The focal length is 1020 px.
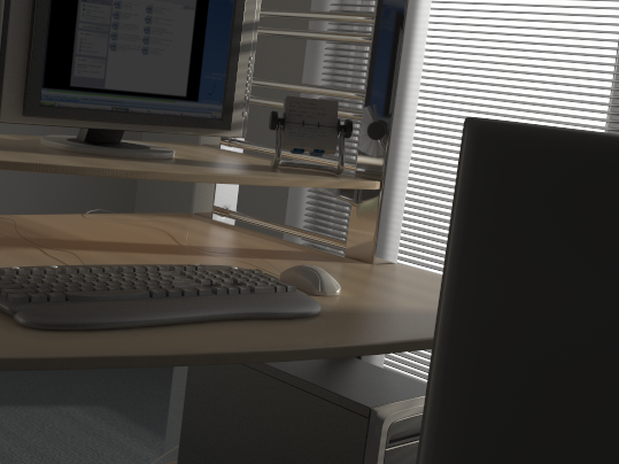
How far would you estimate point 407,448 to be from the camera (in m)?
1.69

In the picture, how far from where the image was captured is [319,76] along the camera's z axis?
3.28 m

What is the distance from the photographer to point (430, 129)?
3.12 meters

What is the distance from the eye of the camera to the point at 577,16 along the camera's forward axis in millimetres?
2775

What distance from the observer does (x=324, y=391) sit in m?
1.70

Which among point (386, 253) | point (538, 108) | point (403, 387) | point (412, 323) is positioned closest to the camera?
point (412, 323)

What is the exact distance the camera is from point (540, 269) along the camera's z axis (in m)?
0.85

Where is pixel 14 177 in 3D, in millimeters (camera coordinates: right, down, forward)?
(-1015, -187, 3447)

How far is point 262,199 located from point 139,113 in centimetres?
159

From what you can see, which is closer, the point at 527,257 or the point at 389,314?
the point at 527,257

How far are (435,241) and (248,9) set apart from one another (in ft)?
4.07

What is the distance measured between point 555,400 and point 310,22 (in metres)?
2.51

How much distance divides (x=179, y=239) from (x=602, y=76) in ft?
4.48

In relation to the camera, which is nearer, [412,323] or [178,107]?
[412,323]

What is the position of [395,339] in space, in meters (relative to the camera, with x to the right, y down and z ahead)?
(0.11, 0.14, 1.38)

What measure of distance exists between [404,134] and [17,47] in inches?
28.8

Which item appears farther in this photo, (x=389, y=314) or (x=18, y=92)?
(x=18, y=92)

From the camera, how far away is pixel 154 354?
117 cm

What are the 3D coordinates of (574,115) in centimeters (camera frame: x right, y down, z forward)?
(68, -30, 266)

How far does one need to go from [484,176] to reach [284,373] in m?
0.96

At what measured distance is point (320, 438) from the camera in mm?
1712

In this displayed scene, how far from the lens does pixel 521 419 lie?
2.71 feet

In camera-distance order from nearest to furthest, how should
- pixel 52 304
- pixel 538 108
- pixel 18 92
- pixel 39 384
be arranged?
pixel 52 304, pixel 18 92, pixel 538 108, pixel 39 384
